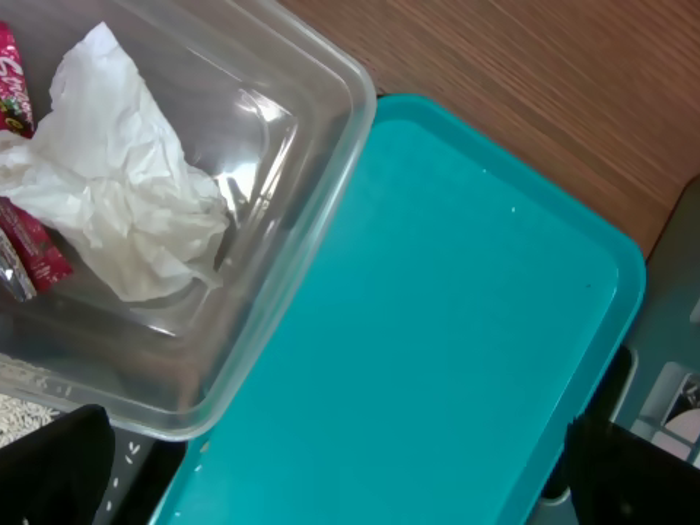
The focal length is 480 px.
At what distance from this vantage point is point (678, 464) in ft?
0.233

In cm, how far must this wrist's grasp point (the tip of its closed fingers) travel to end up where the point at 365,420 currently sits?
27.5

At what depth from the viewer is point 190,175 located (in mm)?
268

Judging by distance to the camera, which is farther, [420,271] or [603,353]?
[603,353]

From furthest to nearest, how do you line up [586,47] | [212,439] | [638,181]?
[638,181] → [586,47] → [212,439]

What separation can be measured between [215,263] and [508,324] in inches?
9.26

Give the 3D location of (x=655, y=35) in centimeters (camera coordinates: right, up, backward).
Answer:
(24.7, 18.3, -38.4)

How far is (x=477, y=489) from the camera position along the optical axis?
407 millimetres

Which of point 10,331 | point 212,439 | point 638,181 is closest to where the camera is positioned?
point 10,331

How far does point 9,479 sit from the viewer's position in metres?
0.065

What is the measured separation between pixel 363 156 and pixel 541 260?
0.569ft

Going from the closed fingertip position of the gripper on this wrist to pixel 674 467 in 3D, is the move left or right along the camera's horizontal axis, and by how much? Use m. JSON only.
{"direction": "right", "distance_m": 0.051}

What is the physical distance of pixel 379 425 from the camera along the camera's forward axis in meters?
0.362

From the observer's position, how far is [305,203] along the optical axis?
22.3 centimetres

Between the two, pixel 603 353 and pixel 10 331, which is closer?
pixel 10 331

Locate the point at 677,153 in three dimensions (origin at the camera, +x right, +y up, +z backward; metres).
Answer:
(0.287, 0.095, -0.417)

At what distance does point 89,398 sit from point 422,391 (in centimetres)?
24.4

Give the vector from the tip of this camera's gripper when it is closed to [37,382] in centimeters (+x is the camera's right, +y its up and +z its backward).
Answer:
(-12.4, -1.5, -9.2)

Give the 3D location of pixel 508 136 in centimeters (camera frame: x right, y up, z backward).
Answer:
(11.8, 9.4, -35.6)

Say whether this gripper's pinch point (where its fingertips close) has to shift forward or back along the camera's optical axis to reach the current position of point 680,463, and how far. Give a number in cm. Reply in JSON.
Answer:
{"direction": "back", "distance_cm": 2.4}

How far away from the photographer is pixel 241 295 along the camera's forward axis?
30.1 centimetres

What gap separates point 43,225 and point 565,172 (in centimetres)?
36.1

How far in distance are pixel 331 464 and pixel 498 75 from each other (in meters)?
0.312

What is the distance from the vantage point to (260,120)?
291mm

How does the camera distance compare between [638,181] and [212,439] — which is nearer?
[212,439]

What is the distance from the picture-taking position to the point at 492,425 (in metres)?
0.400

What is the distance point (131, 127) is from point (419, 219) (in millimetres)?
194
